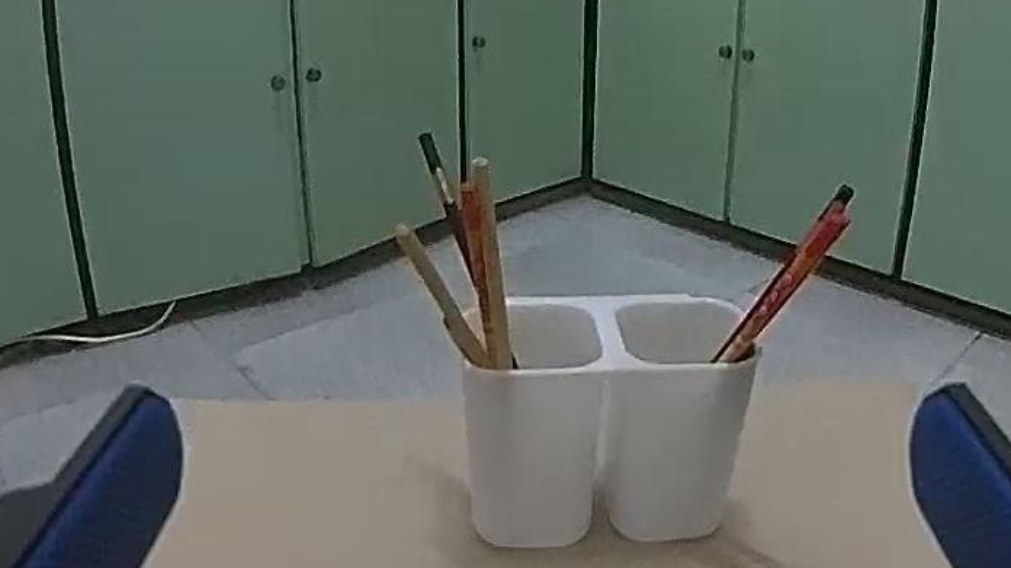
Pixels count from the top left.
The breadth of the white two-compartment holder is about 5.5 inches.
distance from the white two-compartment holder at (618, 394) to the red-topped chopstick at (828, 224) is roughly 5.2 inches
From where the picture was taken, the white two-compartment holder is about 16.7 inches away.
